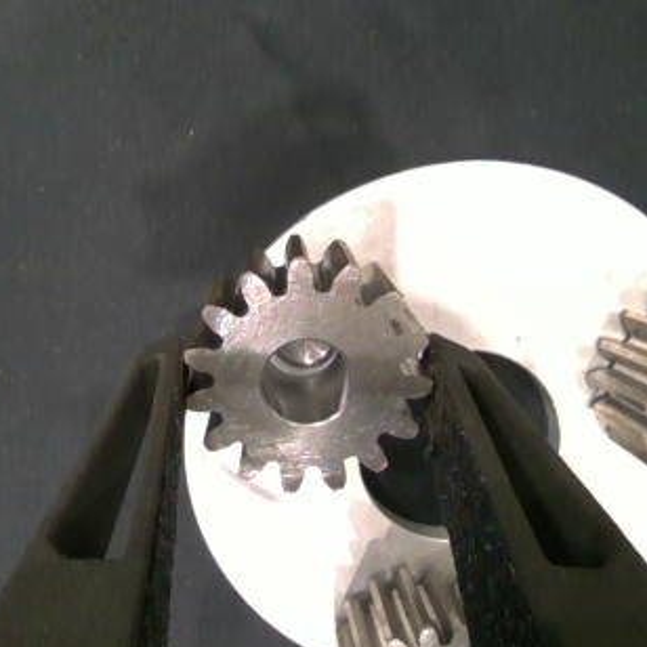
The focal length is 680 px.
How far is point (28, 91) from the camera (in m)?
0.154
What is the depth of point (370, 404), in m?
0.117
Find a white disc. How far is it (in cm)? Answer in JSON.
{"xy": [519, 253], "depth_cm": 15.6}
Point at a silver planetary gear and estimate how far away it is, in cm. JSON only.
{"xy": [356, 353], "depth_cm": 11.2}
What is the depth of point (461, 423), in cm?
9.9
